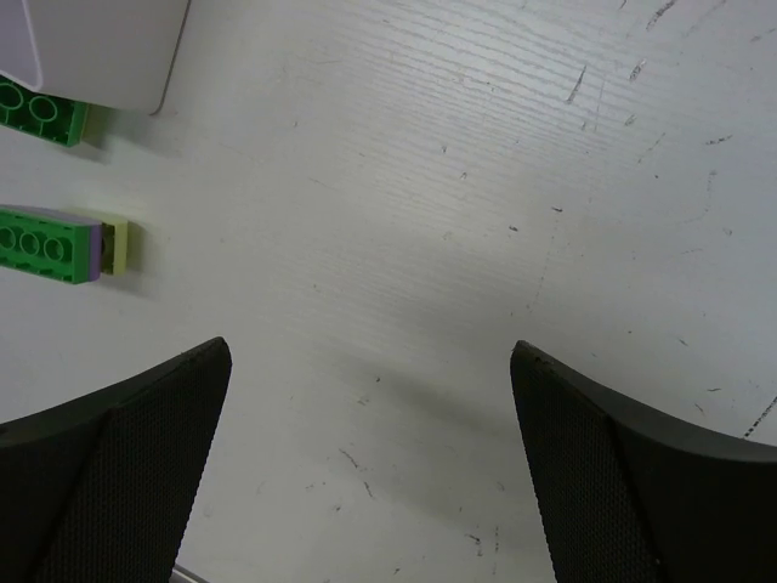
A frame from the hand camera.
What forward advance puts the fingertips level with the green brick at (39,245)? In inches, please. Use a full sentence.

Moving straight along its axis, the tool tip reaches the level of the green brick at (39,245) after 3.9 inches.

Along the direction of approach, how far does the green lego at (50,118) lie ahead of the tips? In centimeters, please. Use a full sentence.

Counting only the direction the gripper points, the green lego at (50,118) is ahead of the jaw tips by 16.1 centimeters.

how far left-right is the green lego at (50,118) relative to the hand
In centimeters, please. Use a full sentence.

Centering the tool tip on the green lego at (50,118) calls for a sideways translation of 18.4 centimeters to the left.

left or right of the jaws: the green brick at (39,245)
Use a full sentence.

To center on the green brick at (39,245), the arm must translate left.

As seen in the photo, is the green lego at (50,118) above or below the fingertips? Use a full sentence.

The green lego at (50,118) appears above the fingertips in the photo.

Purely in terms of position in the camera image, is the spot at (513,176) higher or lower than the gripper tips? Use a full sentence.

The spot at (513,176) is higher in the camera image.

